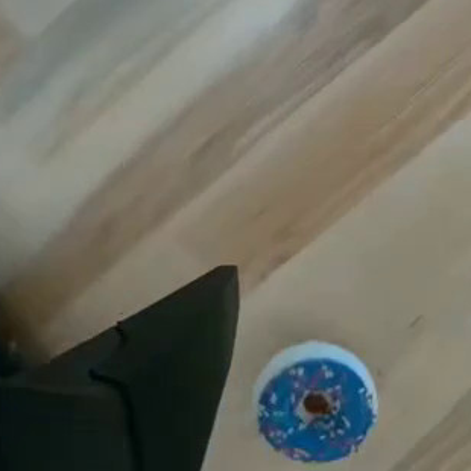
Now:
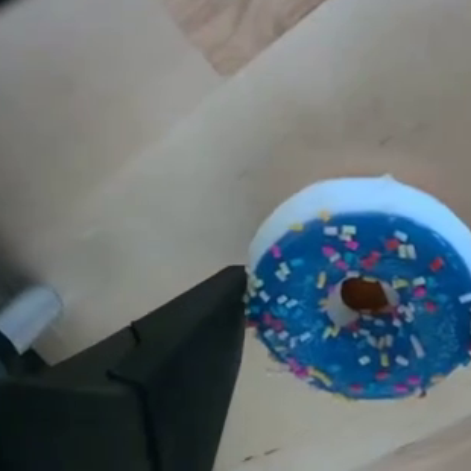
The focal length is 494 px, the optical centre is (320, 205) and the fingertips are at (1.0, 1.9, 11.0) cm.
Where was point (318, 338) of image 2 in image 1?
[296, 430]
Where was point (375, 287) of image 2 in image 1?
[320, 397]
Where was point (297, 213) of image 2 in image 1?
[278, 372]
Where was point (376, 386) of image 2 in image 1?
[331, 449]
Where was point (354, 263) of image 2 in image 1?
[308, 386]
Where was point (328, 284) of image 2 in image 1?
[297, 399]
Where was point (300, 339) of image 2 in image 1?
[288, 433]
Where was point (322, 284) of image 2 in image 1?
[294, 400]
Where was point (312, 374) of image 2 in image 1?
[297, 452]
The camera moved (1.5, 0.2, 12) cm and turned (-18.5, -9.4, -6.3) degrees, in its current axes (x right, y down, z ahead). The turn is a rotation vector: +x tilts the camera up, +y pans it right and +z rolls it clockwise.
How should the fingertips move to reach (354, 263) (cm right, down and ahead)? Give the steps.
Same point in image 1: (308, 386)
Lens distortion: too large to triangulate
Depth: about 9.4 cm
Right of the camera = (x - centre x) * depth / focal length = (354 - 320) * 9.4 / 494 = 0.6 cm
Down from the camera = (y - centre y) * depth / focal length = (263 - 205) * 9.4 / 494 = 1.1 cm
Offset = (right, down, depth) - fingertips = (0.6, 1.1, 9.4) - (1.0, 1.9, 11.0) = (-0.4, -0.8, -1.6) cm
Between the fingers? maybe
